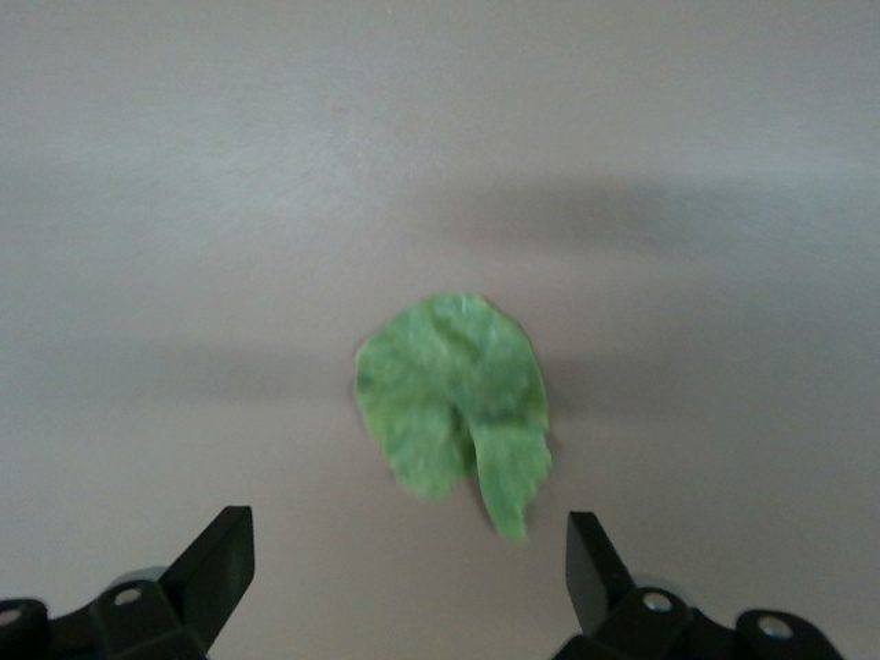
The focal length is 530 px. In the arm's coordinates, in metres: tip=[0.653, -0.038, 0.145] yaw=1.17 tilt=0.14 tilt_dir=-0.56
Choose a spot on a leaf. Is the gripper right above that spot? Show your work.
Leaf: pixel (450, 395)
Where the gripper would land: (430, 394)
Offset right in the image ≈ 0.011 m
Offset up in the image ≈ 0.000 m
Image right, in the arm's axes = (cos(yaw), sin(yaw)) = (cos(1.17), sin(1.17)) = (0.390, 0.921)
Image up, in the arm's axes = (-sin(yaw), cos(yaw)) = (-0.921, 0.390)
Move = offset right × image right + offset up × image up = 0.011 × (0.390, 0.921) + 0.000 × (-0.921, 0.390) = (0.004, 0.010) m
Goal = tip + move = (0.653, -0.038) + (0.004, 0.010) = (0.657, -0.028) m
Distance to move = √(0.004² + 0.010²) = 0.011 m
Lined up (within 0.02 m)? 0.011 < 0.02, so yes
